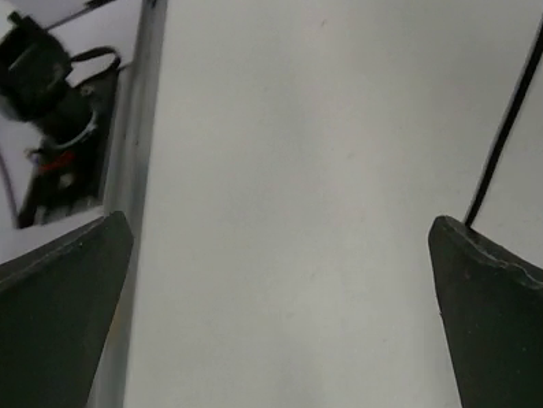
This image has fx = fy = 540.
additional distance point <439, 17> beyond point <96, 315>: 37.2 centimetres.
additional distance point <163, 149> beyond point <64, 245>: 43.9 centimetres.
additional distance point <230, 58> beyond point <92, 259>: 47.7 centimetres.
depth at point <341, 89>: 50.1 centimetres.
